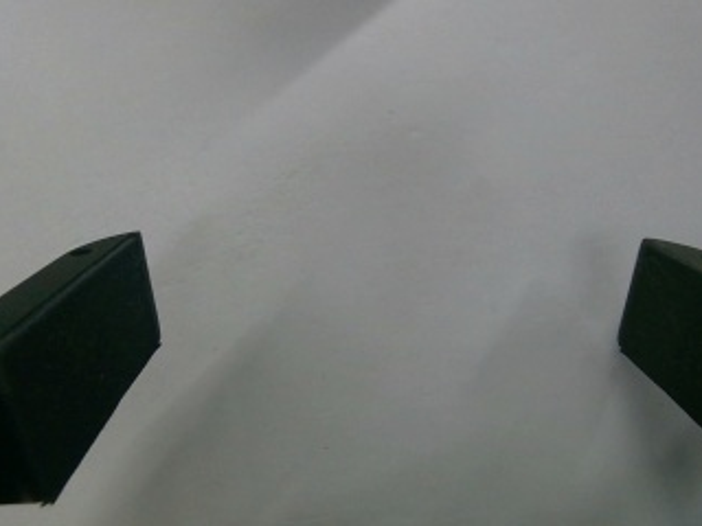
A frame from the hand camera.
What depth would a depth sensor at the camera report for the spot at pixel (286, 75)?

15.1 centimeters

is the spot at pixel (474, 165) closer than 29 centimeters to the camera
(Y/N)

Y

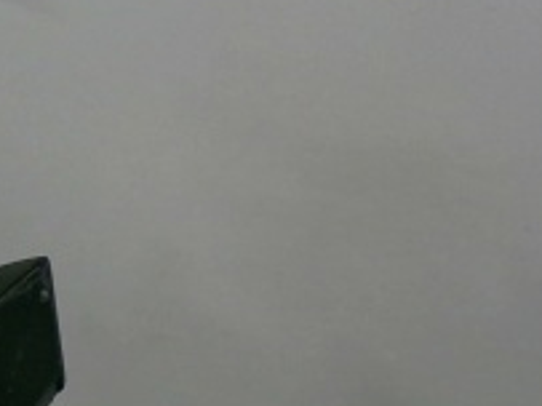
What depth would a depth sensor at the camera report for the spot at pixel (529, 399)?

14.3 centimeters

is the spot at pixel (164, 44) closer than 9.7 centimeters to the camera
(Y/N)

N

